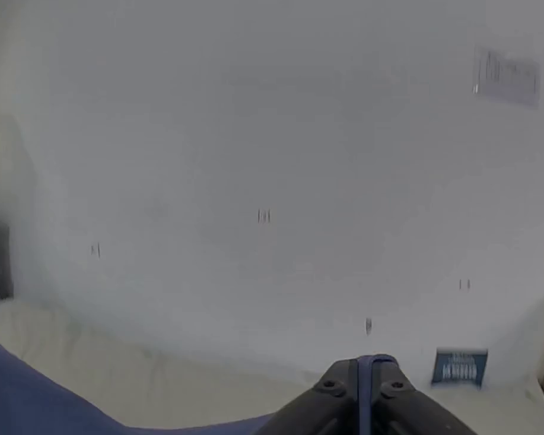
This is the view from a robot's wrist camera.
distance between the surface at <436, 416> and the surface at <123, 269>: 47.6 in
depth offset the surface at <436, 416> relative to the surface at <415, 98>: -30.9 in
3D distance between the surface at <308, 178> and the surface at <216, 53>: 19.7 in
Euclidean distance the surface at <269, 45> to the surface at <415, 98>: 18.3 in
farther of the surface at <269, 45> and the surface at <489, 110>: the surface at <269, 45>
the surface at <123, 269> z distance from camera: 44.4 in
